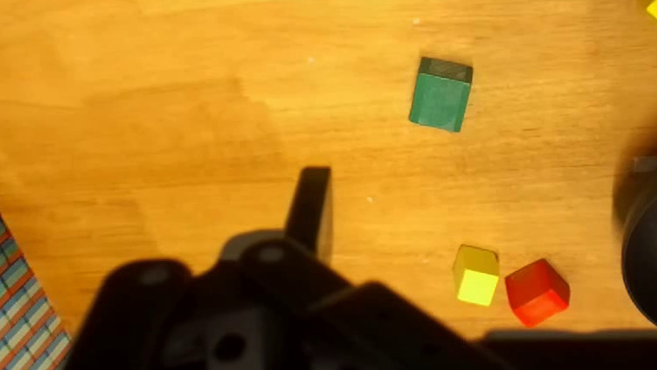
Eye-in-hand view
> Would the green block at pixel (444, 81) be too wide for fingers opened to 0.07m?
no
> With the gripper camera view in mind, would the red block at pixel (536, 284) be wider than 0.023m?
yes
> In this photo, would you say the green block at pixel (444, 81) is down or up from the red block at pixel (536, 284)?
up
> Assuming the camera doesn't move, which way should the green block at pixel (444, 81) be pushed sideways so it sits in the horizontal centre of the image?
left
